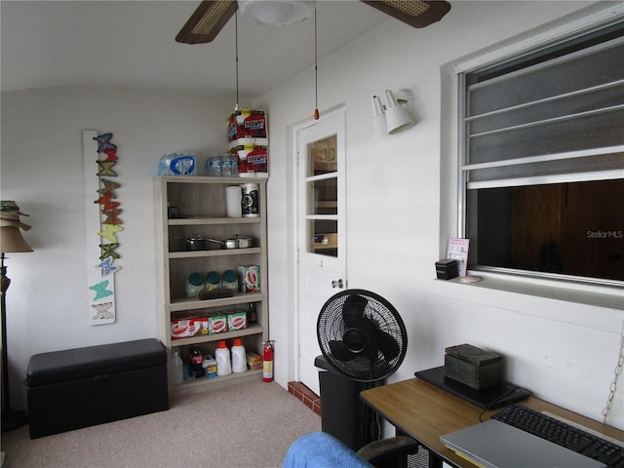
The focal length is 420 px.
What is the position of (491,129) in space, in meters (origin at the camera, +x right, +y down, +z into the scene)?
(0.80, -0.47, 1.88)

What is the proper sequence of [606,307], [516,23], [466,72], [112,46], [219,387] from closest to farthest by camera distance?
[606,307], [516,23], [466,72], [112,46], [219,387]

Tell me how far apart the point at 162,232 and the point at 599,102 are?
2879 mm

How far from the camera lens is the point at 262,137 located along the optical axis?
3.56 meters

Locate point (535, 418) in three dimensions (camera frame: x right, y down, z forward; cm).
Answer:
(71, 59, 134)

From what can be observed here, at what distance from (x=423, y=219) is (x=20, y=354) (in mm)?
3053

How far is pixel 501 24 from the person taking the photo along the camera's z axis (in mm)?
1682

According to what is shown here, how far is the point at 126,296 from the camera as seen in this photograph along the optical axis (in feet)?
11.3

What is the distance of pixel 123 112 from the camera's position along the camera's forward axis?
3400 millimetres

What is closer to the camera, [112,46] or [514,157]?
[514,157]

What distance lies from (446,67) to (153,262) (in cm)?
272

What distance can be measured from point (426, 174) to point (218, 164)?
206cm

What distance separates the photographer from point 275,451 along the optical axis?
8.46ft

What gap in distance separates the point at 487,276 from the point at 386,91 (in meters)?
1.00

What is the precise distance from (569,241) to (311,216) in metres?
1.83

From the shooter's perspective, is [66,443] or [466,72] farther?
[66,443]

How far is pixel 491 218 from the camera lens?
191 centimetres

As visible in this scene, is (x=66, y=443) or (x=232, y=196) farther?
(x=232, y=196)

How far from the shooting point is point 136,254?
3471 mm

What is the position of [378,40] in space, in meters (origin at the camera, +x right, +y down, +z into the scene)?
(0.37, -1.07, 2.32)

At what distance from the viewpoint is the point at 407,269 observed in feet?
7.13

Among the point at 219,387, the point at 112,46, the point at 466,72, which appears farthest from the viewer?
the point at 219,387

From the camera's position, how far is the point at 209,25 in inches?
57.5
